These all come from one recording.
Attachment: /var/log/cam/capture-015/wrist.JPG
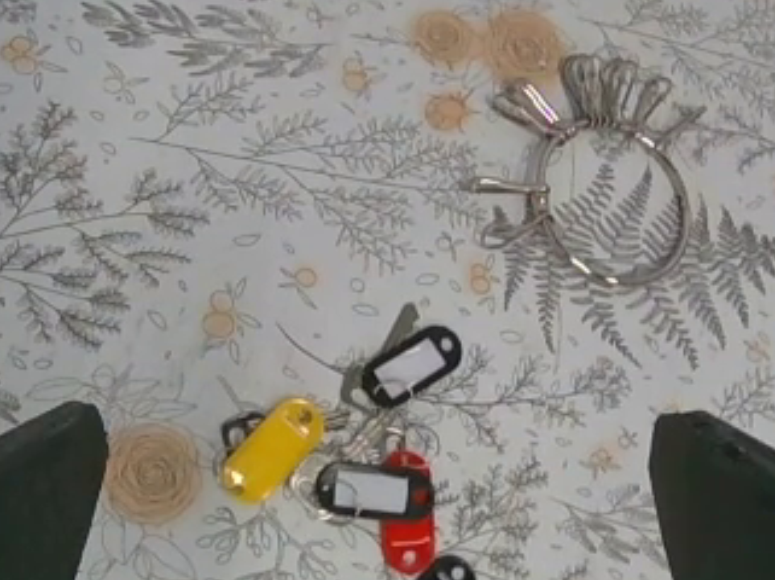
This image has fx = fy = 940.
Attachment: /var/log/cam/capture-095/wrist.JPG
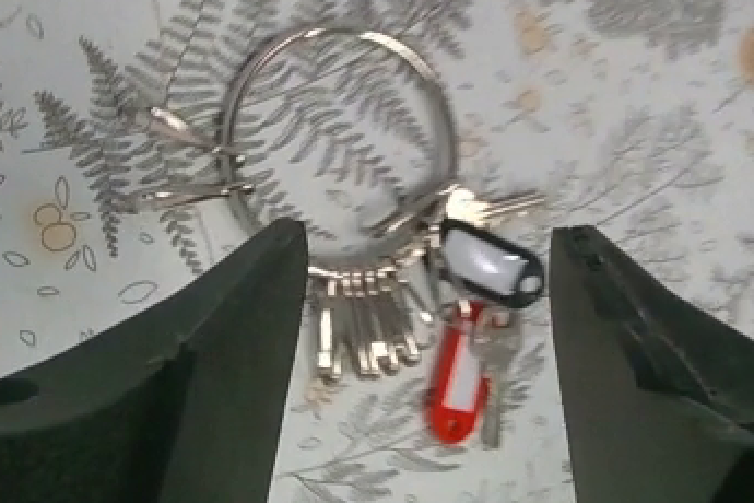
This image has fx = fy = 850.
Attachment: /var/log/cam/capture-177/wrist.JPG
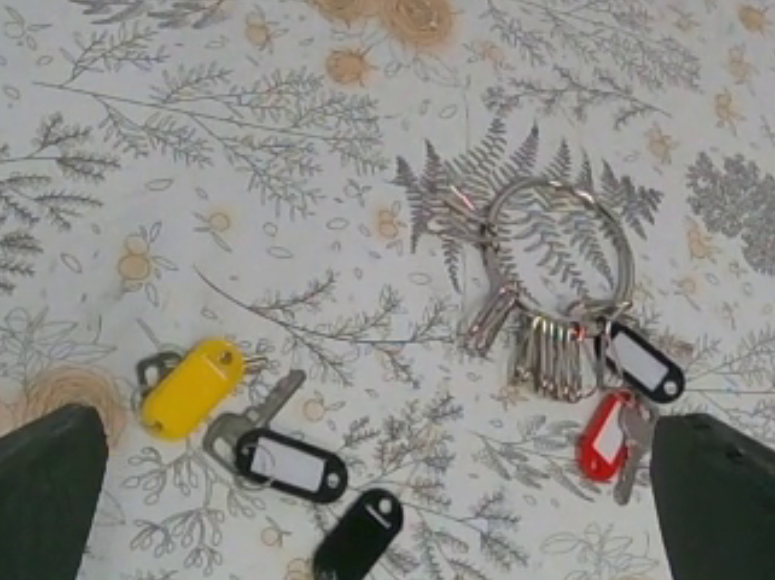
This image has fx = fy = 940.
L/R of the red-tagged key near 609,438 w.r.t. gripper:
right
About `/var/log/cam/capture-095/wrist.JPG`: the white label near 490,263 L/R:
right
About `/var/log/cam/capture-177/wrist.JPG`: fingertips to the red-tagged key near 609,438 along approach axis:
15.6 centimetres
